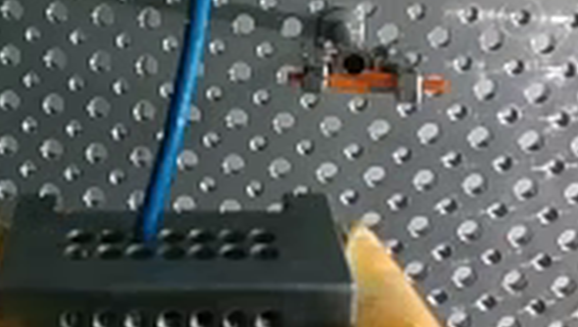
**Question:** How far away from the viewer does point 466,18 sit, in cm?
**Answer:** 41.9 centimetres or so.

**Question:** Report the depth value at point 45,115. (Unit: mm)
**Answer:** Estimated at 427 millimetres.

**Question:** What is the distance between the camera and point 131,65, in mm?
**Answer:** Point 131,65 sits about 423 millimetres away.

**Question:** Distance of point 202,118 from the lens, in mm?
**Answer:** The camera is 428 millimetres from point 202,118.

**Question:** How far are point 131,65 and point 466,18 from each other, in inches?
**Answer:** Around 5.5 inches, point to point.

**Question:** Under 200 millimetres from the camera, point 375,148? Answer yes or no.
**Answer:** No.

